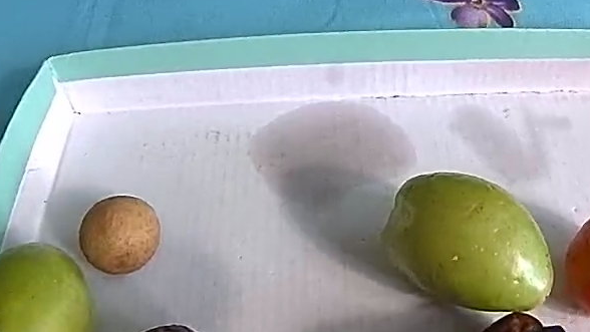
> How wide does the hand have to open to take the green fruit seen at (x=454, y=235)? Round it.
4 centimetres
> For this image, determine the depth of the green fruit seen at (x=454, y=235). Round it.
16 centimetres
